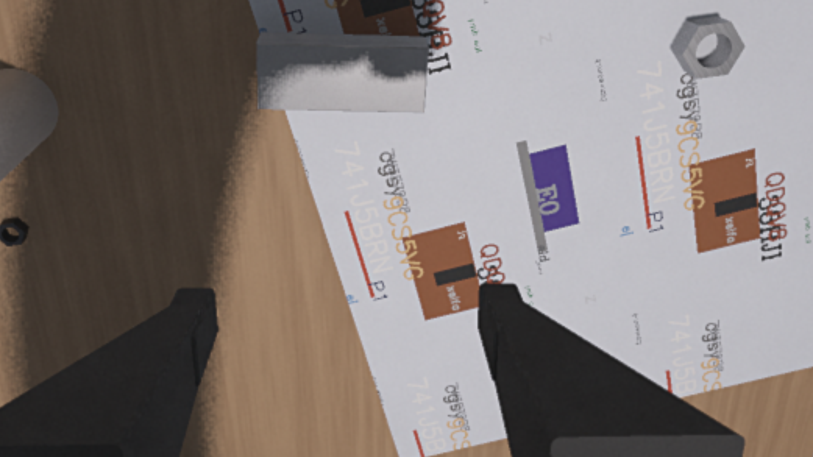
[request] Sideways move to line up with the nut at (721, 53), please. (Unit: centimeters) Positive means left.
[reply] -17.6
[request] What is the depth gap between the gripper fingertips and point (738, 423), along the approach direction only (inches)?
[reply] 8.2
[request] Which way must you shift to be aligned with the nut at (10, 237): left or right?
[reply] left
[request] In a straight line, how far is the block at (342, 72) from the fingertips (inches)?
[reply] 6.3
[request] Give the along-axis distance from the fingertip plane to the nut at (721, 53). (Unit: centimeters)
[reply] 18.0
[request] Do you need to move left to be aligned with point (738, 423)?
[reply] no
